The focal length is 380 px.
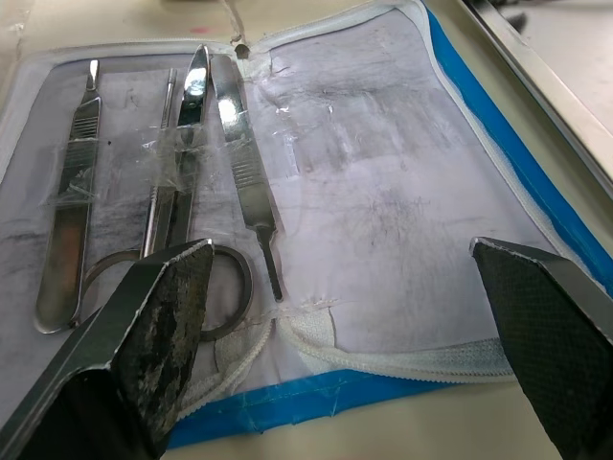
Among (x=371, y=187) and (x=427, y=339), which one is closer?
(x=427, y=339)

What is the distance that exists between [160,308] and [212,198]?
0.057 meters

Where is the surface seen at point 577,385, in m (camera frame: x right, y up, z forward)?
(0.046, -0.027, 0.061)

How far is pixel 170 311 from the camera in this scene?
0.070m

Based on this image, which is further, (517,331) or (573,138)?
(573,138)

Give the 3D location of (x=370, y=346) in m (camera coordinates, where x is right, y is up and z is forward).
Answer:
(0.016, -0.029, 0.091)

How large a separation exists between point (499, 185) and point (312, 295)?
2.68 inches

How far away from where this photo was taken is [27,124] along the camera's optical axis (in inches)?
5.32

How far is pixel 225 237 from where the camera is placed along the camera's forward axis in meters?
0.111

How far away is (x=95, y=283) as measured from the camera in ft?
0.334

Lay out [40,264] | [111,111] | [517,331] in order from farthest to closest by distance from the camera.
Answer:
1. [111,111]
2. [40,264]
3. [517,331]

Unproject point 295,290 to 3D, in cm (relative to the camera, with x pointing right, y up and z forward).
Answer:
(-0.3, -1.7, 10.1)

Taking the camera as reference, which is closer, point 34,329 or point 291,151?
point 34,329

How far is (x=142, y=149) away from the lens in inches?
4.94

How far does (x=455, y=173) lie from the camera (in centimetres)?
11.8

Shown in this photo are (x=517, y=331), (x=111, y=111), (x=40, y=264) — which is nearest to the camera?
(x=517, y=331)

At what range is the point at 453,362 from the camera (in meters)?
0.088

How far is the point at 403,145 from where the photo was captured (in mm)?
125

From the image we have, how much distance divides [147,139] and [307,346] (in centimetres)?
8.9

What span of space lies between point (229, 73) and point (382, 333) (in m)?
0.112

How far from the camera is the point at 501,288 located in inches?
3.28

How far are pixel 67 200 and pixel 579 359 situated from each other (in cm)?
13.4

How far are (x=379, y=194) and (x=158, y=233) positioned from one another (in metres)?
0.066
